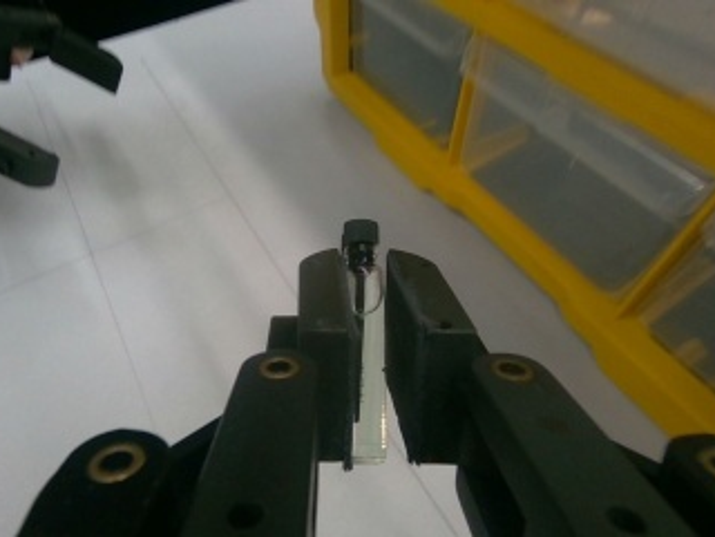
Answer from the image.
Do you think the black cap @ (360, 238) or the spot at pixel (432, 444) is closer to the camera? the spot at pixel (432, 444)
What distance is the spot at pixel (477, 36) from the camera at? roughly 22.8 cm
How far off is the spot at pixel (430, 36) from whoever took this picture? roughly 25.8 cm
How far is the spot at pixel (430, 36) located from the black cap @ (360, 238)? roughly 18.7 cm
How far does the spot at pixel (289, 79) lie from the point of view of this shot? roughly 38.3 cm
